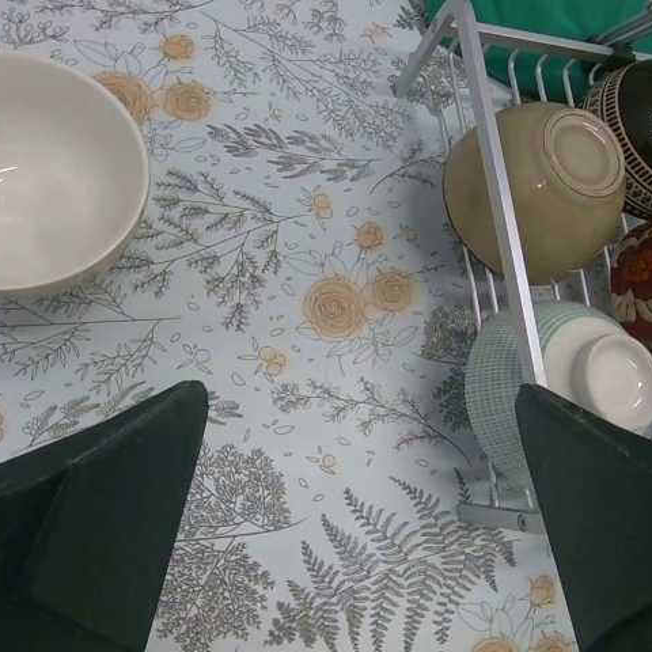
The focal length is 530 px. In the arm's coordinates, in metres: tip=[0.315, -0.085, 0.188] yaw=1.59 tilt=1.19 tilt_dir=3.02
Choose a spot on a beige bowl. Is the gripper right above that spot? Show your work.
Beige bowl: pixel (564, 159)
Where the gripper would land: (265, 442)
Gap right in the picture ≈ 0.131 m
Gap up in the picture ≈ 0.143 m
Picture right, in the arm's axes = (cos(yaw), sin(yaw)) = (cos(1.59), sin(1.59)) = (-0.019, 1.000)
Picture up, in the arm's axes = (-sin(yaw), cos(yaw)) = (-1.000, -0.019)
Move = gap right × picture right + gap up × picture up = 0.131 × (-0.019, 1.000) + 0.143 × (-1.000, -0.019) = (-0.145, 0.128) m
New position = tip + move = (0.315, -0.085) + (-0.145, 0.128) = (0.170, 0.043) m
Distance to move = √((-0.145)² + 0.128²) = 0.193 m
Lined up (within 0.02 m)? 0.193 ≥ 0.02, so no
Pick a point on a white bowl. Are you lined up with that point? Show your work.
White bowl: pixel (45, 170)
Where the gripper would land: (265, 442)
Gap right in the picture ≈ -0.132 m
Gap up in the picture ≈ 0.145 m
Picture right, in the arm's axes = (cos(yaw), sin(yaw)) = (cos(1.59), sin(1.59)) = (-0.019, 1.000)
Picture up, in the arm's axes = (-sin(yaw), cos(yaw)) = (-1.000, -0.019)
Move = gap right × picture right + gap up × picture up = -0.132 × (-0.019, 1.000) + 0.145 × (-1.000, -0.019) = (-0.142, -0.135) m
New position = tip + move = (0.315, -0.085) + (-0.142, -0.135) = (0.173, -0.220) m
Distance to move = √((-0.142)² + (-0.135)²) = 0.196 m
Lined up (within 0.02 m)? 0.196 ≥ 0.02, so no
